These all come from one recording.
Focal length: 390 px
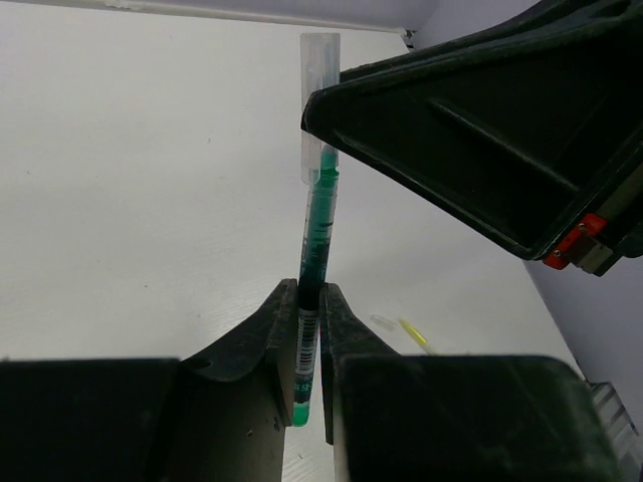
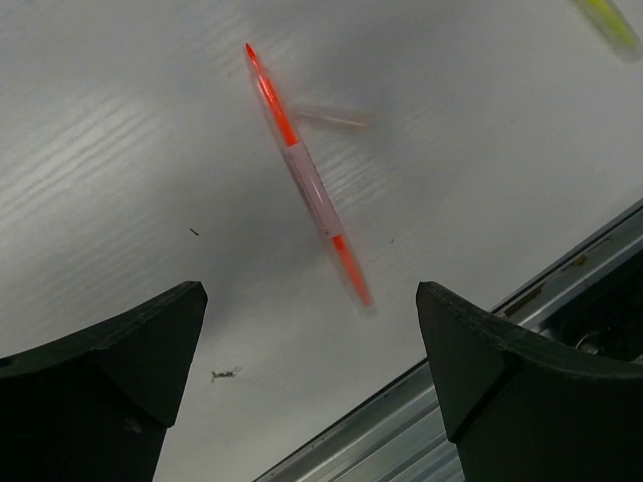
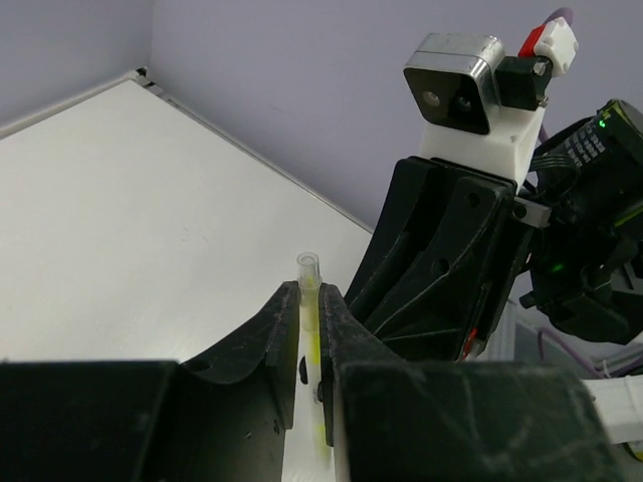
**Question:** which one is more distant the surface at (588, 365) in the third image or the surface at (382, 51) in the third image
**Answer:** The surface at (588, 365) in the third image.

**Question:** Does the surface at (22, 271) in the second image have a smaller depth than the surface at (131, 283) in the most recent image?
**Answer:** Yes.

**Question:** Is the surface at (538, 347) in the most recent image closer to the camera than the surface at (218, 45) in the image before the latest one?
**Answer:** No.

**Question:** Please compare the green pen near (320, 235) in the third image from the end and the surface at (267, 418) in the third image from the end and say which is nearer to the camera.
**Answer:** The surface at (267, 418) in the third image from the end.

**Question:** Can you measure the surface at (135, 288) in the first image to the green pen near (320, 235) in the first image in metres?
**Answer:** 0.293 m.

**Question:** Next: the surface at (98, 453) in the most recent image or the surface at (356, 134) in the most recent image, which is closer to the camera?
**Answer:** The surface at (98, 453) in the most recent image.

